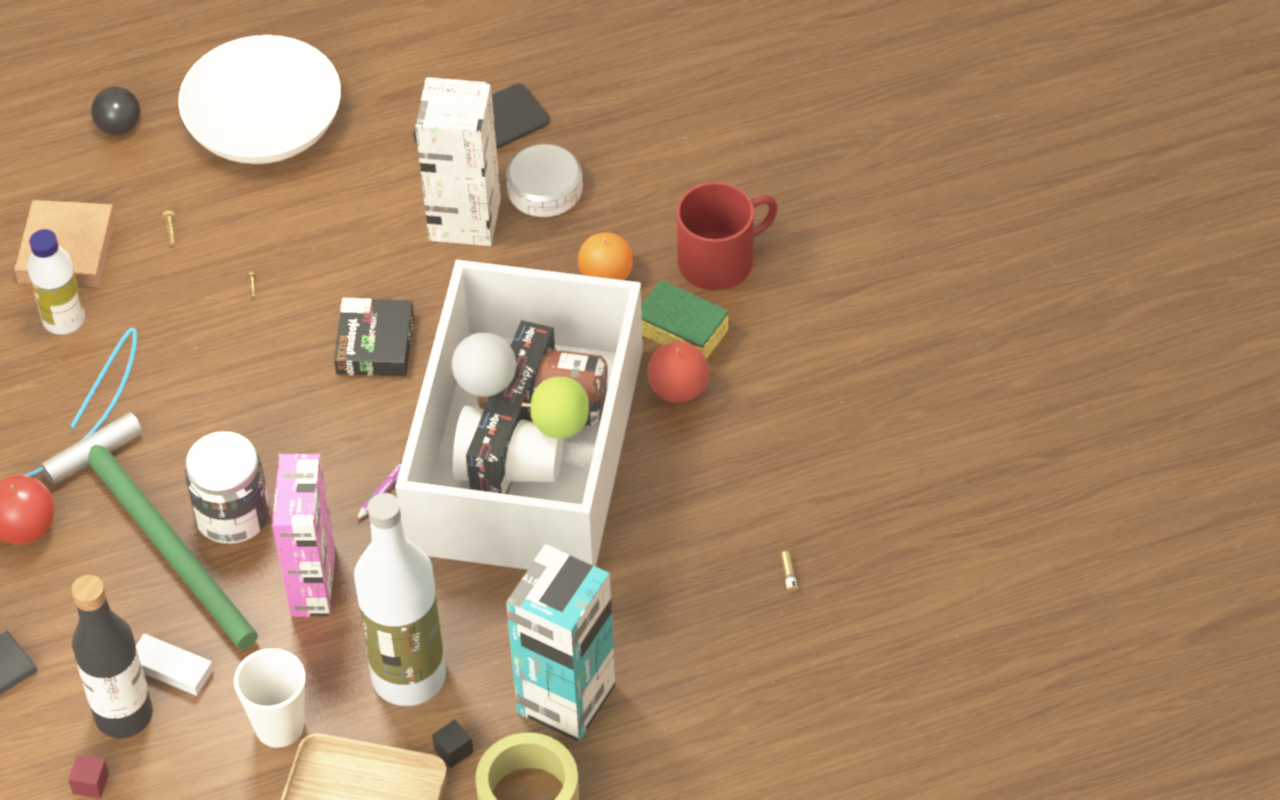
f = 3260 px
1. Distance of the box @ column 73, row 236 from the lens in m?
3.64
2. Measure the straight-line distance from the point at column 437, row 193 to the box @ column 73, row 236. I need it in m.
0.42
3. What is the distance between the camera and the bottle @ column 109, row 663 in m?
3.18
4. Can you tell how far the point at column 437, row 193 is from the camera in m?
3.59
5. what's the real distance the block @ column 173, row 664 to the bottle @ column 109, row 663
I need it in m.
0.15
